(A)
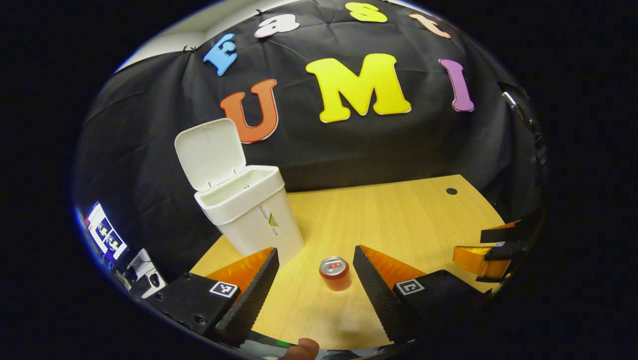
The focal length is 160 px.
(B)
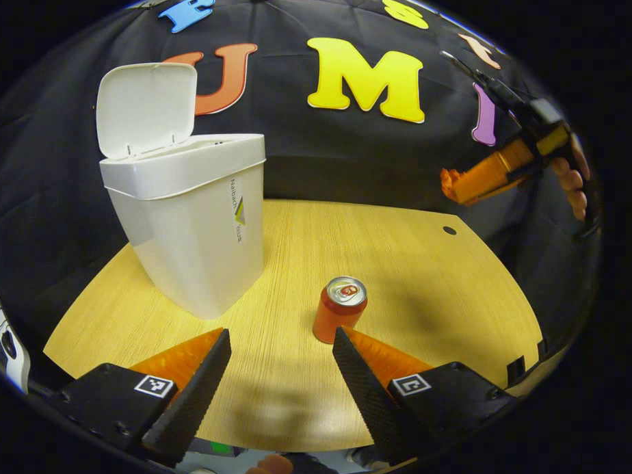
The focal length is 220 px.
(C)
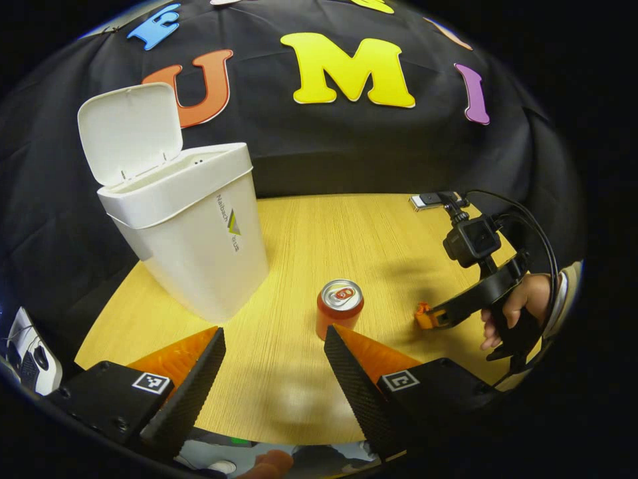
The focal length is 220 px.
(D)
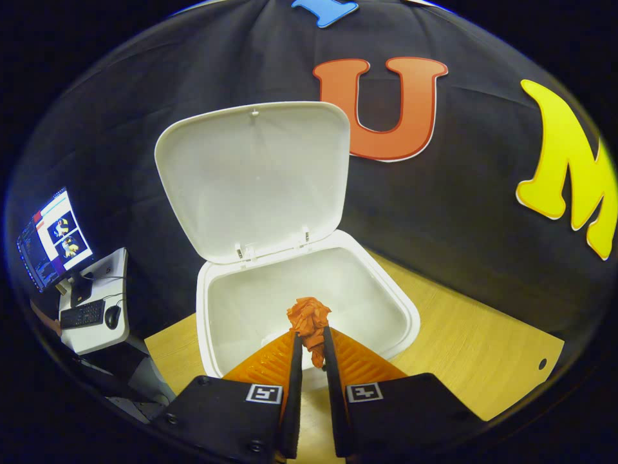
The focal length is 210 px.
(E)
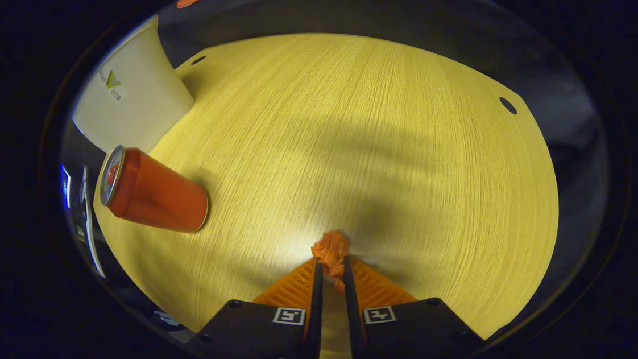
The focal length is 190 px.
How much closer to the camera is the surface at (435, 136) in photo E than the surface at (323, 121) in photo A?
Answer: 343 mm
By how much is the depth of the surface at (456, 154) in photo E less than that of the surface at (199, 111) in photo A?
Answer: 400 mm
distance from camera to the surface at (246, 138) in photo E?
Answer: 204 mm
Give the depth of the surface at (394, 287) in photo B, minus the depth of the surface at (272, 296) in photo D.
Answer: 131 mm
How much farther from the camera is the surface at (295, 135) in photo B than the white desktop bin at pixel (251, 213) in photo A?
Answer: 217 mm
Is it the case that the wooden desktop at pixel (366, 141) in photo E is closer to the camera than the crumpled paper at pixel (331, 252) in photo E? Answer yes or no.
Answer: No
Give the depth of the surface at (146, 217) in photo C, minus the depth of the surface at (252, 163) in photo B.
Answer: -101 mm
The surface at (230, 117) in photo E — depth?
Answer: 223 mm
